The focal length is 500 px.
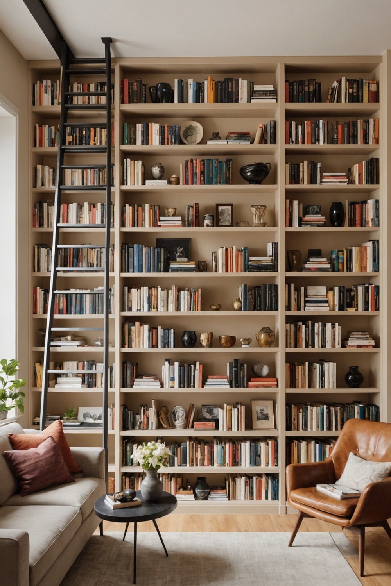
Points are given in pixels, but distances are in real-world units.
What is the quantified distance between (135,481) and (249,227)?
2271 millimetres

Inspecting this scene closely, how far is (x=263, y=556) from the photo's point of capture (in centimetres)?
315

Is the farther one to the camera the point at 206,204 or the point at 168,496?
the point at 206,204

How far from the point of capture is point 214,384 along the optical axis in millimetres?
4059

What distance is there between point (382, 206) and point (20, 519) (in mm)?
3358

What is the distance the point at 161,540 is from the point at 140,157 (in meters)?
3.01

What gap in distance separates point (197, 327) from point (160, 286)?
48 cm

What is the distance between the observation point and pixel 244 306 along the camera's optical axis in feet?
13.4

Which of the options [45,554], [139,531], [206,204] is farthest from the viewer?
[206,204]

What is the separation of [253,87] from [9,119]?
1982mm

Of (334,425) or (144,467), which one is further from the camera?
(334,425)

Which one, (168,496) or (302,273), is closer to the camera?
(168,496)

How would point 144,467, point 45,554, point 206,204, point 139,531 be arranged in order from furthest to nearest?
point 206,204, point 139,531, point 144,467, point 45,554

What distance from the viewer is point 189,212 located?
419 cm

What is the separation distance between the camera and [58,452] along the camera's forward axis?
311 centimetres

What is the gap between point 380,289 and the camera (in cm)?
402

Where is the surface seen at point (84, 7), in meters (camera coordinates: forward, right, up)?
(3.38, -0.75, 1.94)

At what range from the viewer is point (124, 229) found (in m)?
4.08

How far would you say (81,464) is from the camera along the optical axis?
3.37m

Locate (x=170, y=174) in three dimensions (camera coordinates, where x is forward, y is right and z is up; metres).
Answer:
(4.34, -0.22, 1.04)

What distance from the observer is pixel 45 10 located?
3.39m

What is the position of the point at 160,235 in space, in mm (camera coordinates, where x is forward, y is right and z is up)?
(4332, -307, 501)

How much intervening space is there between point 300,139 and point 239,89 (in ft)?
2.13
